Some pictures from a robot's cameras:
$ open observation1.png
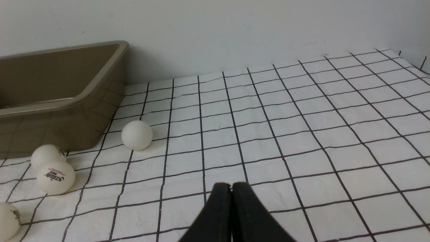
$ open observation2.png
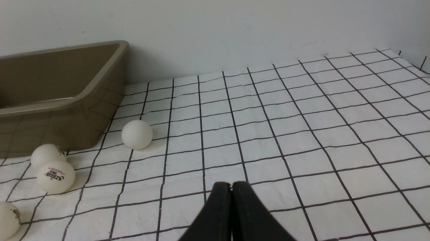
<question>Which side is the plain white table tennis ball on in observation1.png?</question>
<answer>Left</answer>
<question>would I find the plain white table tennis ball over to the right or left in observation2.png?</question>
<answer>Left</answer>
